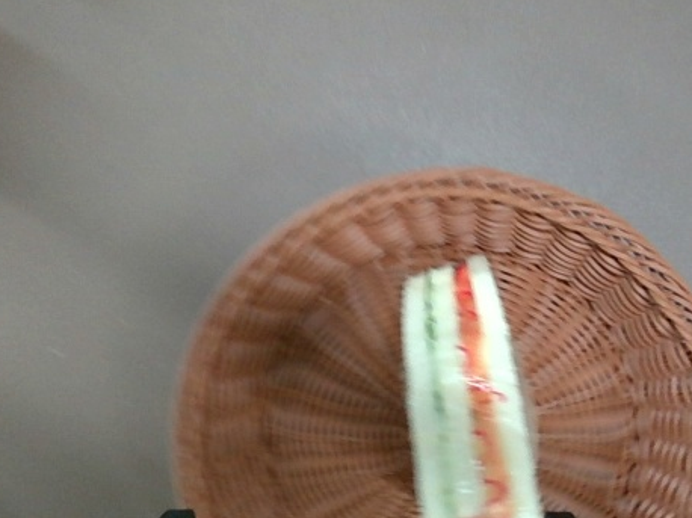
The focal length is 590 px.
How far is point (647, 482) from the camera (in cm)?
33.5
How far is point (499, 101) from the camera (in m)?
0.334
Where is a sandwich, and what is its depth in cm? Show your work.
Pixel: (470, 417)
Edges: (408, 425), (526, 406)
Apparent size = sqrt((526 - 408)**2 + (425 - 406)**2) = 120 px
Actual size ~ 5.3 cm
Distance = focal length * actual size / apparent size = 590 * 5.3 / 120 = 26.1 cm
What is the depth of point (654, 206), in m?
0.339
